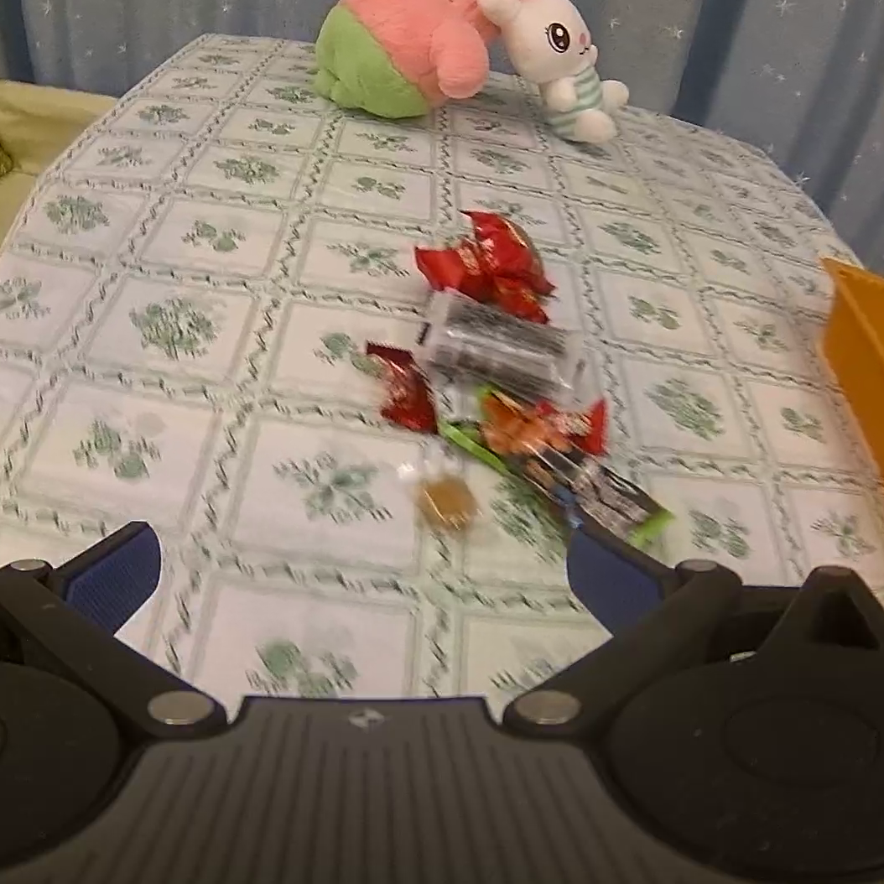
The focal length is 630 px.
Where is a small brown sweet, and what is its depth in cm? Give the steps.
Pixel: (449, 506)
Edge pixels: (438, 478), (456, 531)
Size in the image = √((456 − 438)² + (531 − 478)²) = 56 px
Real size ≈ 2.5 cm
Distance = focal length × real size ÷ size in the image = 630 × 2.5 ÷ 56 = 28.1 cm
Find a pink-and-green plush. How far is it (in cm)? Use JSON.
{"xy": [403, 44], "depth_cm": 49.1}
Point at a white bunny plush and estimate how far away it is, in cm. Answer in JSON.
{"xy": [547, 36], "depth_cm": 51.1}
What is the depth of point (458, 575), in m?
0.262
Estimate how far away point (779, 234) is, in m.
0.542
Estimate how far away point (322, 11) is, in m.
0.867
